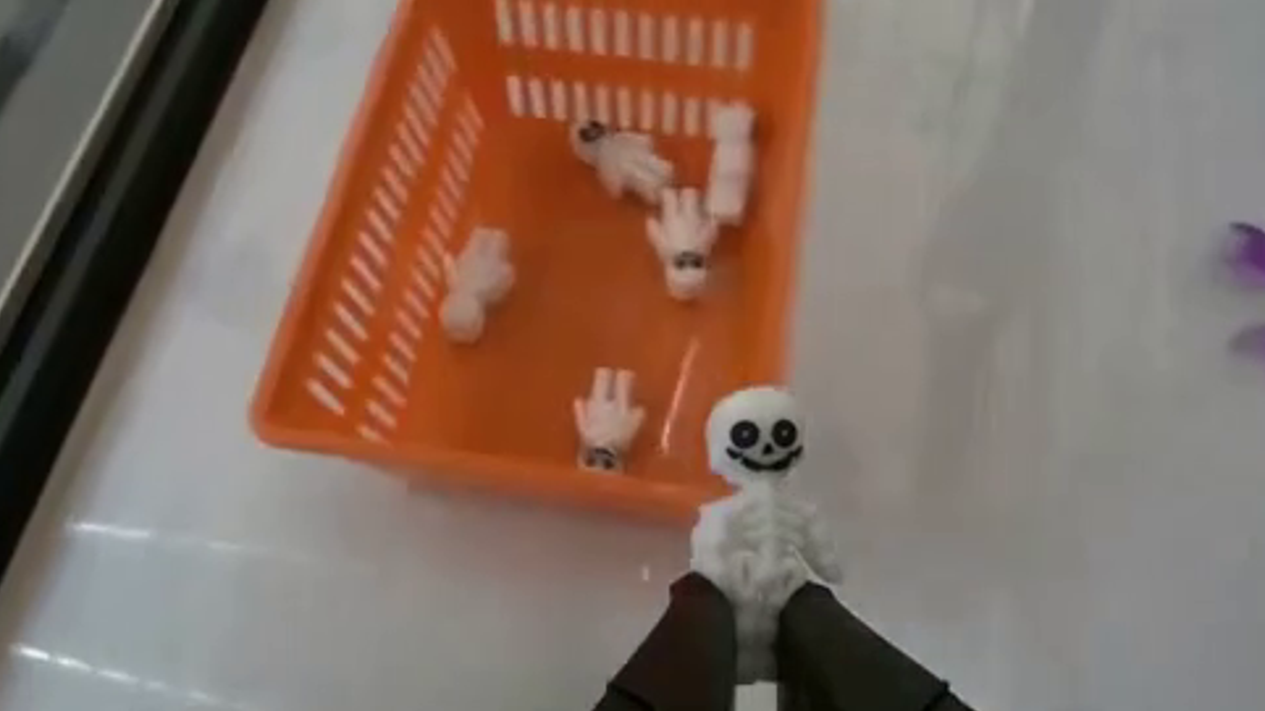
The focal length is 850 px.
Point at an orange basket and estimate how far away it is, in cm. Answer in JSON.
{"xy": [539, 229], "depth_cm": 26.2}
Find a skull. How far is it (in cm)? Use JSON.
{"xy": [754, 442], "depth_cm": 10.2}
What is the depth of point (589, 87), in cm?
26.1
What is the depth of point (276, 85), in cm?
29.1
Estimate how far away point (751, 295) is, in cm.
24.5
